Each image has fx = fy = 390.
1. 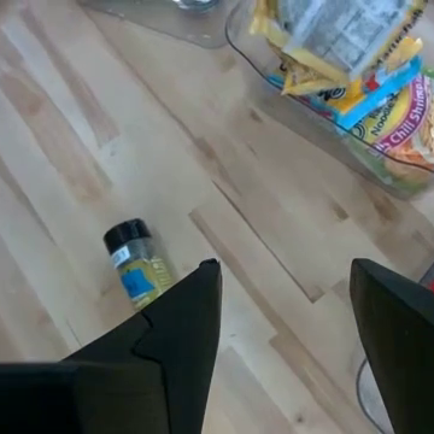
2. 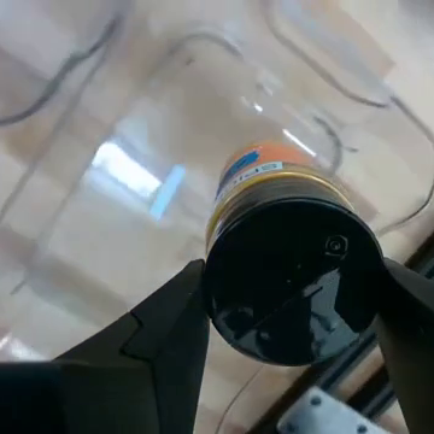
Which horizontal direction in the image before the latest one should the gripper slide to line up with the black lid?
Left
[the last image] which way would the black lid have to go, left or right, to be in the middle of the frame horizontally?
Left
